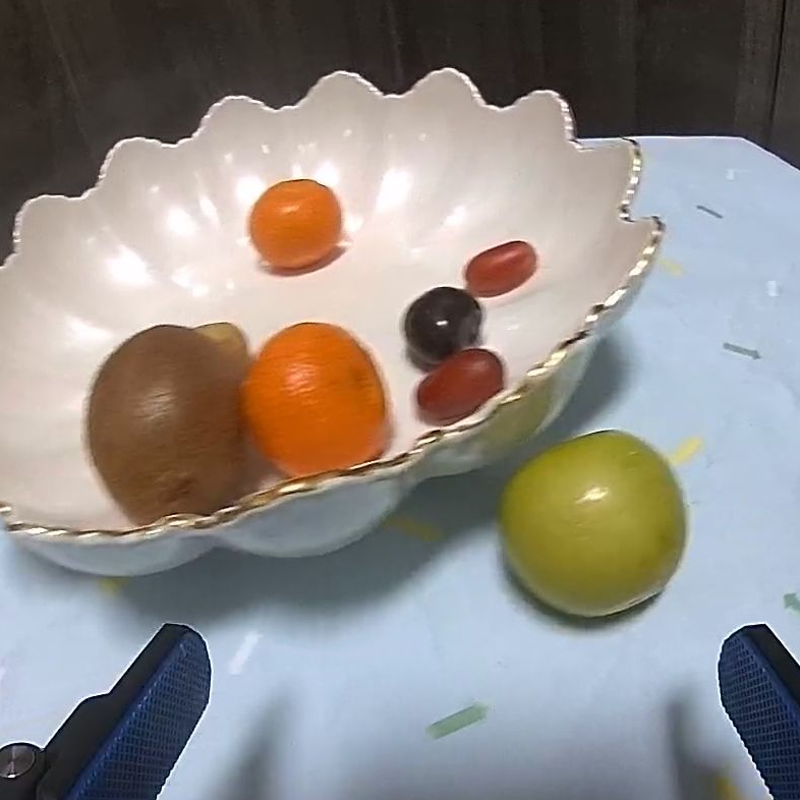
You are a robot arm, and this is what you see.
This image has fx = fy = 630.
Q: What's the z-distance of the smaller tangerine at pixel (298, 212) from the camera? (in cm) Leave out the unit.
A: 25.3
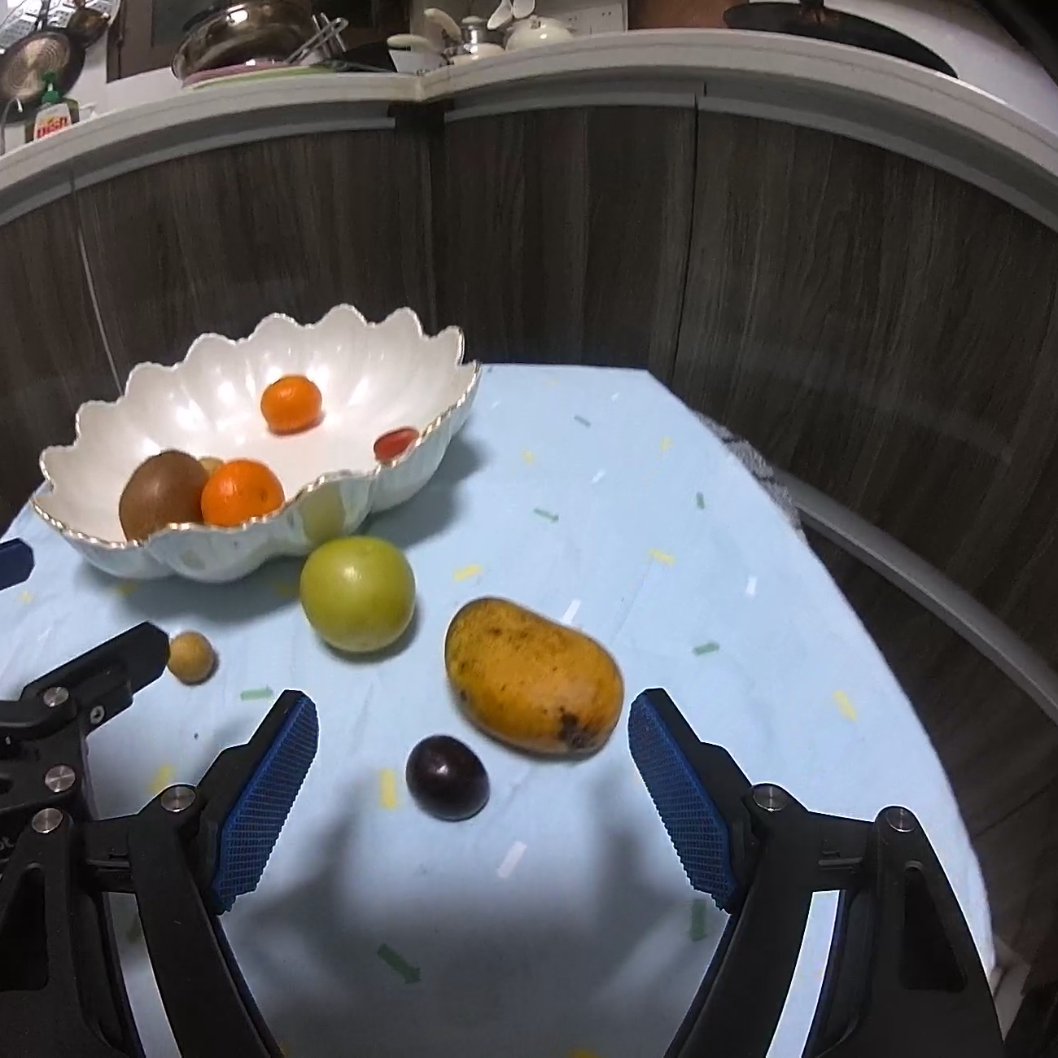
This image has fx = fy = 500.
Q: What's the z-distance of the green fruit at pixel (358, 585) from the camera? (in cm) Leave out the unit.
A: 18.5
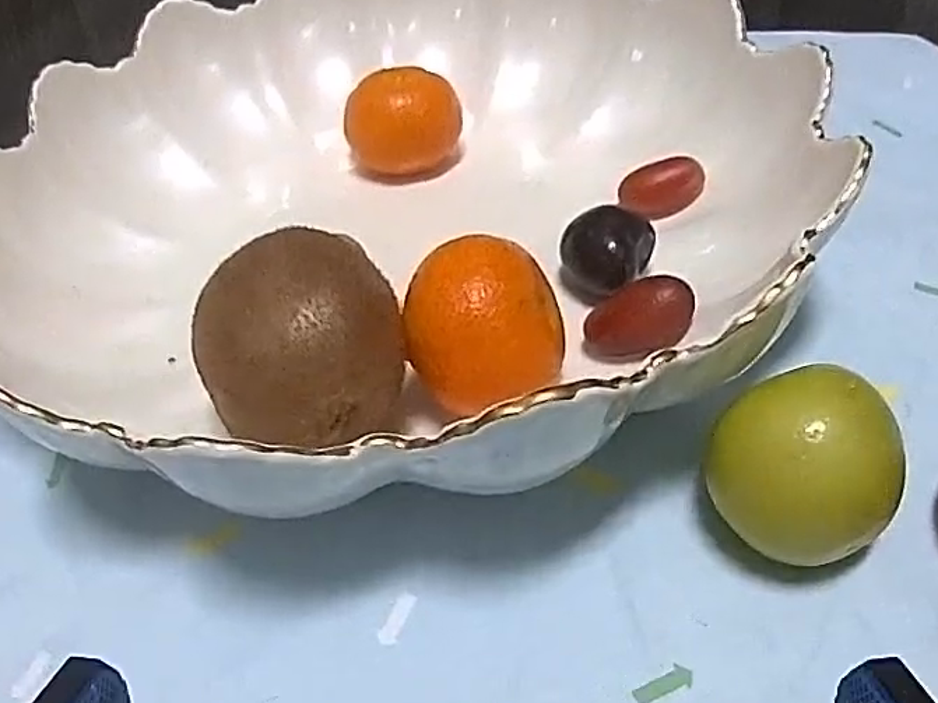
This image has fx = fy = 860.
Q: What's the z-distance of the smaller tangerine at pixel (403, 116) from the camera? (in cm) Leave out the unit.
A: 29.3
